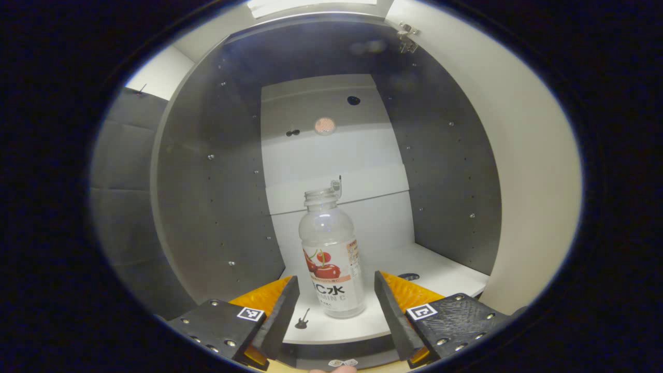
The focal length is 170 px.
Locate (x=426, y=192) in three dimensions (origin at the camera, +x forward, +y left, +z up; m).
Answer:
(0.315, -0.205, -0.009)

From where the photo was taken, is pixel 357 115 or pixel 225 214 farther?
pixel 357 115

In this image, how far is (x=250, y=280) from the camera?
0.187m

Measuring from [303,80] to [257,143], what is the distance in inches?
10.41

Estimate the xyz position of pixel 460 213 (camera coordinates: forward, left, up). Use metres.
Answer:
(0.211, -0.215, -0.047)

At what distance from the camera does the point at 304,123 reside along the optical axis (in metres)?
0.377

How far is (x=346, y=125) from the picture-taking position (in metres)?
0.388

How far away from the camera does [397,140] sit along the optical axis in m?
0.391

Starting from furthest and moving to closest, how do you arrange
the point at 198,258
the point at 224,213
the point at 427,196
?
1. the point at 427,196
2. the point at 224,213
3. the point at 198,258

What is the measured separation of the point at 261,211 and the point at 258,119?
0.256m

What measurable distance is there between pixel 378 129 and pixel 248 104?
0.329 m

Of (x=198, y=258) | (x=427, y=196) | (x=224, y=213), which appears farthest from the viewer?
(x=427, y=196)

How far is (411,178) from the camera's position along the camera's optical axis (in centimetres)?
36.6

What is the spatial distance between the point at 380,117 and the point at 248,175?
0.366 meters

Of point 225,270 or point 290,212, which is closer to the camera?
point 225,270

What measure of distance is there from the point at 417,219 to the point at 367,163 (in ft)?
0.646

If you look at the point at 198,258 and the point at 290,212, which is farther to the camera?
the point at 290,212

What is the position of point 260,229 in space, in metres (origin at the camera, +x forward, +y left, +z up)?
(0.282, 0.131, -0.087)

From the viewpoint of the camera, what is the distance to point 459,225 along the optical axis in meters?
0.212

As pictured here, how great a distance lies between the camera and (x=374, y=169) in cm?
38.4

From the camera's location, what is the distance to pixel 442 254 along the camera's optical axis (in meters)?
0.255

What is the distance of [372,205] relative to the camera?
374 mm

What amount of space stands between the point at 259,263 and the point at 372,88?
0.570 meters
